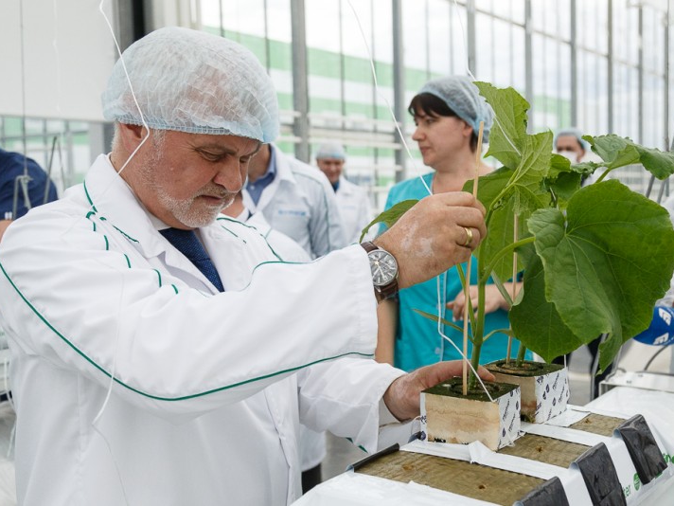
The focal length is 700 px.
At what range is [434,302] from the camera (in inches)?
75.4

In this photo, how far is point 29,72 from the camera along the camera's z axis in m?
2.58

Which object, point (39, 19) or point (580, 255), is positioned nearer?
point (580, 255)

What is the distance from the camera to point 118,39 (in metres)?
3.11

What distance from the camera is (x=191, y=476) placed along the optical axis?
95 cm

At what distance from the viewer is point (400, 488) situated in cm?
76

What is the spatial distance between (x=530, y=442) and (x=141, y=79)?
2.38ft

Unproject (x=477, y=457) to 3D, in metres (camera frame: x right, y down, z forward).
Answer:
(0.17, 0.24, 0.83)

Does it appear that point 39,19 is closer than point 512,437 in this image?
No

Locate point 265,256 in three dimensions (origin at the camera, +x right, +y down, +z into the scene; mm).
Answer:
(-127, 6, 1249)

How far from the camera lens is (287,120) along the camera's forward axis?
5.69m

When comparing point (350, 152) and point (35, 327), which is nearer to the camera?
point (35, 327)

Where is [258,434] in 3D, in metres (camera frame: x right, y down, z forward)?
(-0.12, 0.27, 1.04)

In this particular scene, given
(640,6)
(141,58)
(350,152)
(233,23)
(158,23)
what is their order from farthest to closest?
(350,152), (233,23), (158,23), (640,6), (141,58)

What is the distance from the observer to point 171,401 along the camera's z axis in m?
0.77

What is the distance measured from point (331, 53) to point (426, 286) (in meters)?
4.61

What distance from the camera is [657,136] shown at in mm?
12145

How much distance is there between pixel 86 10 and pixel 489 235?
2246 mm

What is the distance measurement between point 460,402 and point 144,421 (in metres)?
0.41

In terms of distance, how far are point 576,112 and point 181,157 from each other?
373 inches

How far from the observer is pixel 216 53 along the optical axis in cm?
100

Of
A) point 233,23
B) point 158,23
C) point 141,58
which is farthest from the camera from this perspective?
point 233,23

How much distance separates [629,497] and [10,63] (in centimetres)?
247
